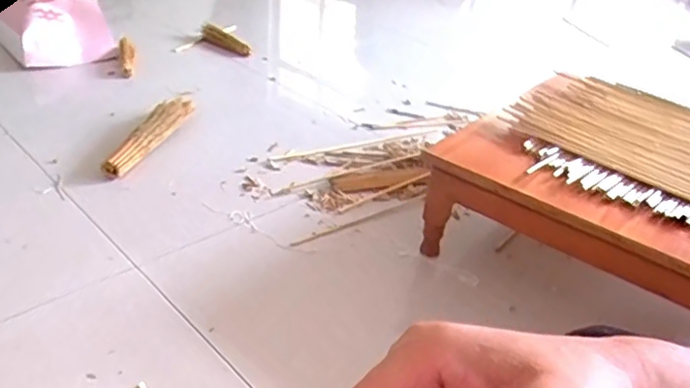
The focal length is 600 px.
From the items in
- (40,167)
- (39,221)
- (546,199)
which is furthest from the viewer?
(40,167)

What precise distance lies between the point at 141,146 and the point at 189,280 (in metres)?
0.483

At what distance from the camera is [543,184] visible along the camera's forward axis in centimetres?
103.7

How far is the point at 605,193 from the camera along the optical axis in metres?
1.037

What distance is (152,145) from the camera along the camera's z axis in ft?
4.865

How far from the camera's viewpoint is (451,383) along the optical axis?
8.16 inches

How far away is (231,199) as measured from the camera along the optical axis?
135.2cm

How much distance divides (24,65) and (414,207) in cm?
130.7

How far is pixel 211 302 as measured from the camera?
1.080 metres

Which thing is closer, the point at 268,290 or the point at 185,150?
the point at 268,290

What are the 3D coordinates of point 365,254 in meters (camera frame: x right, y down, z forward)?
(0.042, 0.123, 1.215)

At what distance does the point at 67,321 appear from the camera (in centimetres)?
102.2

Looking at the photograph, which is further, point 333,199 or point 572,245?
point 333,199

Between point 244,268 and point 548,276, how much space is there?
0.600 m

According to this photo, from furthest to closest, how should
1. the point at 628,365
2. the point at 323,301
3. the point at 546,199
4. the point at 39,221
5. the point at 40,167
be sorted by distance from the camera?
the point at 40,167 > the point at 39,221 > the point at 323,301 > the point at 546,199 > the point at 628,365

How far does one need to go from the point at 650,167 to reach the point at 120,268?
1007mm

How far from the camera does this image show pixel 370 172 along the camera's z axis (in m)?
1.496

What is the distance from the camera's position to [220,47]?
2.135 m

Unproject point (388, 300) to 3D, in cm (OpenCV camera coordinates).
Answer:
(8.1, 19.9, 112.5)

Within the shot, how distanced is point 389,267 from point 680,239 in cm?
51.2

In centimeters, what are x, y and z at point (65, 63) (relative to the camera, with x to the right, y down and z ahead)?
(-86.7, -40.4, 186.4)

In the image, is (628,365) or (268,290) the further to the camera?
(268,290)

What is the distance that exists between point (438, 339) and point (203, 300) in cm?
92.2
